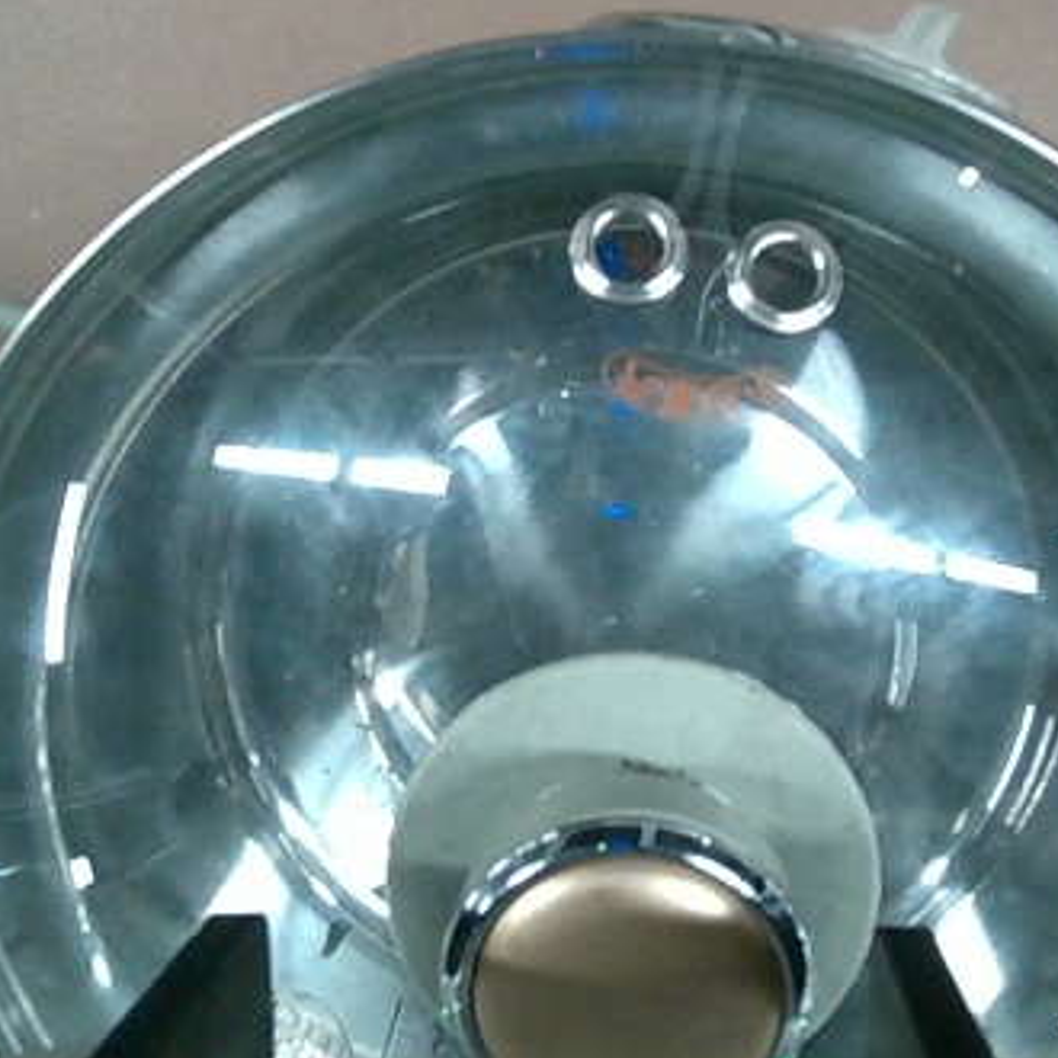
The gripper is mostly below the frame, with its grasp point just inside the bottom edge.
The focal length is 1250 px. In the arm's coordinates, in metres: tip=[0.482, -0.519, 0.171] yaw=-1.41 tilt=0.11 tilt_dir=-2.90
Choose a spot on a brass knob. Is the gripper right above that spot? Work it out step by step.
Brass knob: at (633, 998)
Going straight down, the gripper lands at: (570, 1009)
Offset right in the picture: about 0.008 m
Offset up in the picture: about 0.013 m
Picture right, in the arm's axes = (cos(yaw), sin(yaw)) = (cos(-1.41), sin(-1.41)) = (0.160, -0.987)
Picture up, in the arm's axes = (-sin(yaw), cos(yaw)) = (0.987, 0.160)
Move = offset right * picture right + offset up * picture up = 0.008 * (0.160, -0.987) + 0.013 * (0.987, 0.160) = (0.014, -0.006) m
Target = tip + move = (0.482, -0.519) + (0.014, -0.006) = (0.496, -0.525) m
Length of the move = sqrt(0.014^2 + (-0.006)^2) = 0.015 m
Lined up (within 0.02 m)? 0.015 < 0.02, so yes
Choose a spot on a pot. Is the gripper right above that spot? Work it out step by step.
Pot: at (633, 511)
Going straight down, the gripper lands at: (570, 1009)
Offset right in the picture: about 0.009 m
Offset up in the picture: about 0.057 m
Picture right, in the arm's axes = (cos(yaw), sin(yaw)) = (cos(-1.41), sin(-1.41)) = (0.160, -0.987)
Picture up, in the arm's axes = (-sin(yaw), cos(yaw)) = (0.987, 0.160)
Move = offset right * picture right + offset up * picture up = 0.009 * (0.160, -0.987) + 0.057 * (0.987, 0.160) = (0.058, 0.000) m
Target = tip + move = (0.482, -0.519) + (0.058, 0.000) = (0.540, -0.519) m
Length of the move = sqrt(0.058^2 + 0.000^2) = 0.058 m
Lined up (within 0.02 m)? 0.058 >= 0.02, so no
